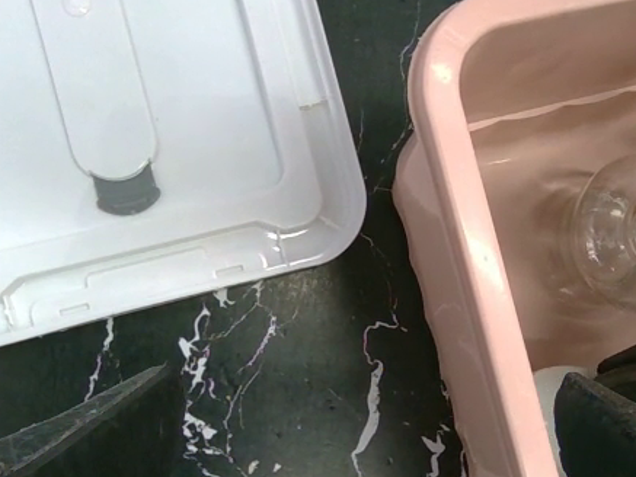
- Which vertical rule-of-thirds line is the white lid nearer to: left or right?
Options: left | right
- left
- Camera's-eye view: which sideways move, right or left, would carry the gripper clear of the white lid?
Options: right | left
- right
